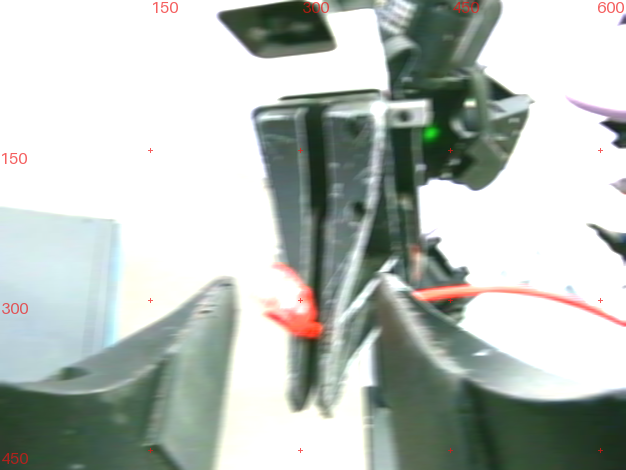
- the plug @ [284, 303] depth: 16 centimeters
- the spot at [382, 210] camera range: 21 centimeters
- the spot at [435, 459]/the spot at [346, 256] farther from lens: the spot at [346, 256]
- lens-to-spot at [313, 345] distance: 19 centimeters
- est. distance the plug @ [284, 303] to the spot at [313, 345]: 3 centimeters
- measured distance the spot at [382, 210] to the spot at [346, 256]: 3 centimeters
